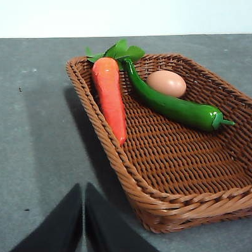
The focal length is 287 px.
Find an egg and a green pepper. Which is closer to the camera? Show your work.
Egg: at (166, 83), depth ~ 41.7 cm
Green pepper: at (171, 105), depth ~ 37.9 cm
Comparison: 37.9 < 41.7
Closer to the camera: green pepper
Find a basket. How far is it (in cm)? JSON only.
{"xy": [206, 198], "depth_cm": 20.2}
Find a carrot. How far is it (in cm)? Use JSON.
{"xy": [109, 96], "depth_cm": 36.5}
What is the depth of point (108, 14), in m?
0.735
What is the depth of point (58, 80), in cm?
51.6
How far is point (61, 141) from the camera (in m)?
0.361
